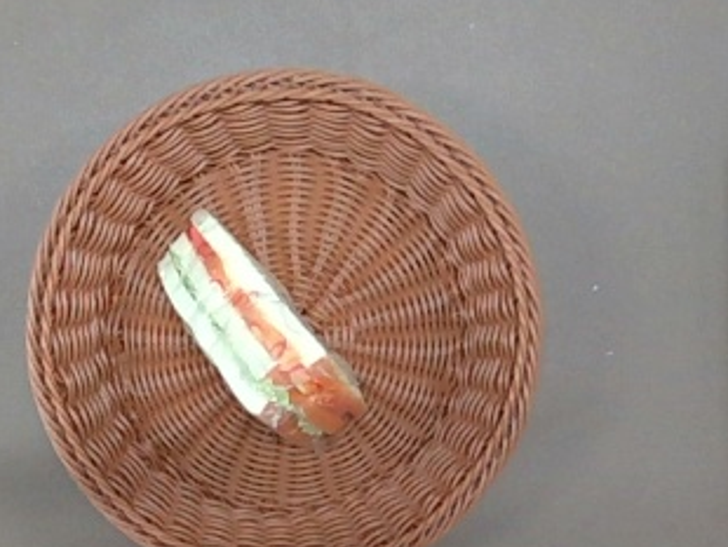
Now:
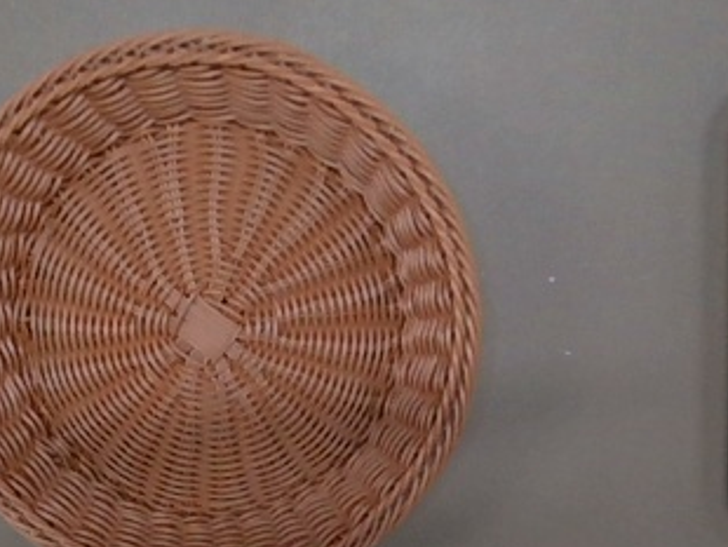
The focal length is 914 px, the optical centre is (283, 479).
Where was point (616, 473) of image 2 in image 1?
[655, 462]
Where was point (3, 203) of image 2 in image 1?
[104, 226]
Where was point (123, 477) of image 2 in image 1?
[207, 477]
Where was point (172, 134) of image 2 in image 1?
[255, 162]
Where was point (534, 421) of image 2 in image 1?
[581, 416]
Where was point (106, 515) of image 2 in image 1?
[194, 512]
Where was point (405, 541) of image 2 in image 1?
[464, 530]
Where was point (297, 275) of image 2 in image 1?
[369, 288]
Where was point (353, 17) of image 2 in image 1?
[417, 55]
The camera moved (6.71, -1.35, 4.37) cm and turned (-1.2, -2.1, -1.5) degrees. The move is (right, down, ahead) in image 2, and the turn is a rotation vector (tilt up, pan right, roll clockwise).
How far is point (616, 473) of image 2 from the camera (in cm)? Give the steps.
Match in image 1: (655, 462)
Lens distortion: small
With the camera's turn undone = (655, 462) rotated by (1.2, 2.1, 1.5) degrees = (695, 453)
Parallax in x = 695 - 616 = 79 px
Pixels from centre = 695 - 283 = 412 px
Depth = (focal length * move right - pixels from centre * move ahead) / parallax = (914 * 6.71 - 412 * 4.37) / 79 = (6132.94 - 1800.44) / 79 = 4332.5 / 79 = 54.8 cm
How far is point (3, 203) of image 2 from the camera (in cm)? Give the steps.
Match in image 1: (104, 226)
Lens distortion: small
With the camera's turn undone = (104, 226) rotated by (1.2, 2.1, 1.5) degrees = (144, 203)
Parallax in x = 144 - 3 = 141 px
Pixels from centre = 144 - 283 = -139 px
Depth = (focal length * move right - pixels from centre * move ahead) / parallax = (914 * 6.71 - (-139) * 4.37) / 141 = (6132.94 - (-607.43)) / 141 = 6740.37 / 141 = 47.8 cm
